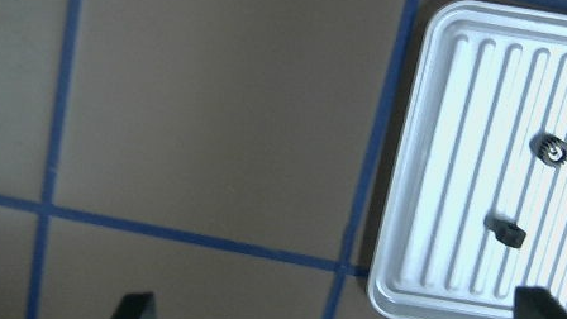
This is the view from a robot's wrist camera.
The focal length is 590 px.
In this view, is the small bearing gear located to the left of the fingertips? Write 1 for yes and 0 for no.

0

Across the image, toward the silvery tray at 437,208, which way does the small bearing gear need to go? Left or right?

left

Moving 14 centimeters along the pointing direction, do the gripper's fingertips undershoot the small bearing gear? Write 1 for yes and 0 for no.

1

